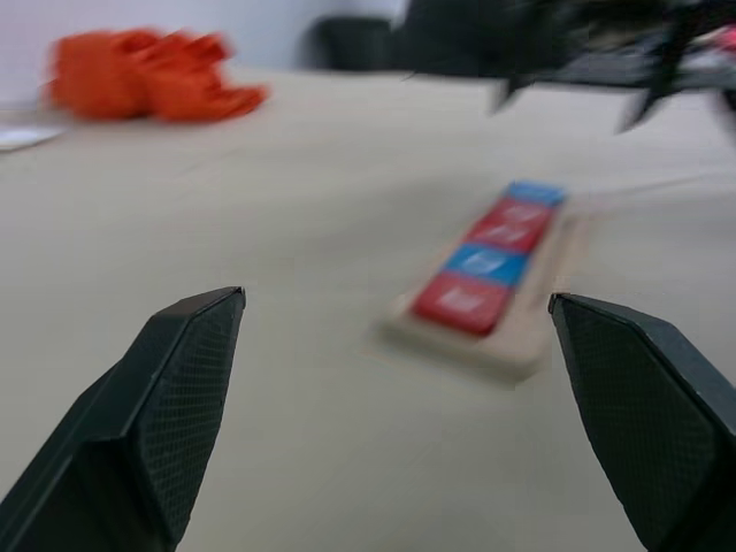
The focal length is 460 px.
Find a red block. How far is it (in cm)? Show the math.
Location: (464, 304)
Opposite edges: (422, 291), (501, 314)
Span in pixels = √((501 − 422)² + (314 − 291)²) = 82 px
Actual span ≈ 3.2 cm
Distance = focal length × actual span ÷ span in pixels = 460 × 3.2 ÷ 82 = 18.0 cm
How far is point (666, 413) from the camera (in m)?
0.06
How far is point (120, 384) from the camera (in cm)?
6.1
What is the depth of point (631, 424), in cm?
7.1
